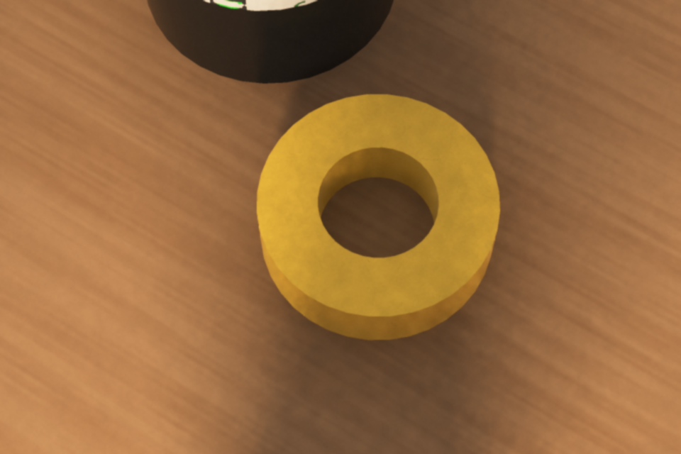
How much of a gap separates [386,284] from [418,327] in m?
0.02

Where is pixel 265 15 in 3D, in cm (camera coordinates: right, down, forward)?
(-2.0, -5.6, 37.8)

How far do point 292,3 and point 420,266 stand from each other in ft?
0.25

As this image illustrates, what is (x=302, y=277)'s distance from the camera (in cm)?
36.9

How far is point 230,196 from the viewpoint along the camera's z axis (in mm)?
399

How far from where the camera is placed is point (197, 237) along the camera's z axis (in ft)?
1.29

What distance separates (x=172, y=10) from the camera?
1.295 ft

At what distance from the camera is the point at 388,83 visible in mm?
413

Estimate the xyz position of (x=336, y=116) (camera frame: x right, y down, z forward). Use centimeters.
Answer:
(-0.1, -3.0, 38.7)

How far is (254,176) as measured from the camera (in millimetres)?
401

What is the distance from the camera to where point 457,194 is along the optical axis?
37.8 cm

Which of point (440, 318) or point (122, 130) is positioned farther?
point (122, 130)

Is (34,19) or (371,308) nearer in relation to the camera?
(371,308)

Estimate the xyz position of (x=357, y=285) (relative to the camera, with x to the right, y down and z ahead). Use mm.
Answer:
(4, 15, 368)

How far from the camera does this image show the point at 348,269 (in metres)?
0.37

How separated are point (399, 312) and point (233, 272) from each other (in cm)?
5.1

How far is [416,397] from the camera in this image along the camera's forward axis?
0.38 m

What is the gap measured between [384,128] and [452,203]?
0.03m

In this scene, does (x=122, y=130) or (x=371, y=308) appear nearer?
(x=371, y=308)

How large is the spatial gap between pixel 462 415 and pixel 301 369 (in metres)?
0.04

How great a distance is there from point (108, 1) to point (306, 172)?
0.09 meters
